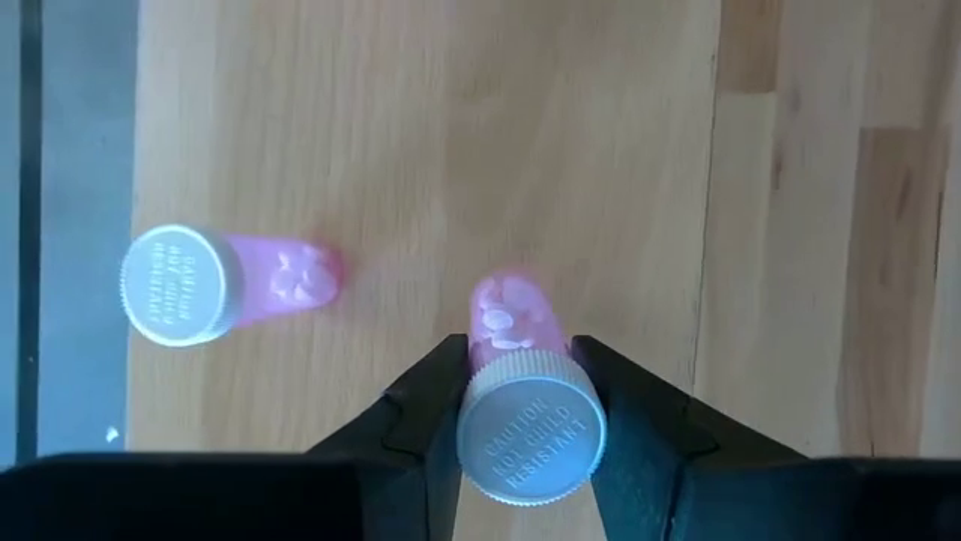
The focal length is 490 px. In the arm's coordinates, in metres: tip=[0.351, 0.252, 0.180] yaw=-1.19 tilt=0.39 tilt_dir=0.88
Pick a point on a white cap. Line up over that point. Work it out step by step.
White cap: pixel (532, 423)
Spot straight below the gripper: (528, 359)
Offset right in the image ≈ 0.004 m
Offset up in the image ≈ -0.005 m
Image right, in the arm's axes = (cos(yaw), sin(yaw)) = (cos(-1.19), sin(-1.19)) = (0.372, -0.928)
Image up, in the arm's axes = (-sin(yaw), cos(yaw)) = (0.928, 0.372)
Move = offset right × image right + offset up × image up = 0.004 × (0.372, -0.928) + (-0.005) × (0.928, 0.372) = (-0.003, -0.006) m
New position = tip + move = (0.351, 0.252) + (-0.003, -0.006) = (0.348, 0.246) m
Length of the move = √((-0.003)² + (-0.006)²) = 0.007 m
Lined up to begin with (within 0.02 m)? 0.007 < 0.02, so yes
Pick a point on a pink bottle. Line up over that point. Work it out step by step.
Pink bottle: pixel (207, 283)
Spot straight below the gripper: (528, 359)
Offset right in the image ≈ -0.065 m
Offset up in the image ≈ 0.017 m
Image right, in the arm's axes = (cos(yaw), sin(yaw)) = (cos(-1.19), sin(-1.19)) = (0.372, -0.928)
Image up, in the arm's axes = (-sin(yaw), cos(yaw)) = (0.928, 0.372)
Move = offset right × image right + offset up × image up = -0.065 × (0.372, -0.928) + 0.017 × (0.928, 0.372) = (-0.008, 0.067) m
New position = tip + move = (0.351, 0.252) + (-0.008, 0.067) = (0.343, 0.319) m
Length of the move = √((-0.008)² + 0.067²) = 0.067 m
Lined up to begin with (within 0.02 m)? 0.067 ≥ 0.02, so no
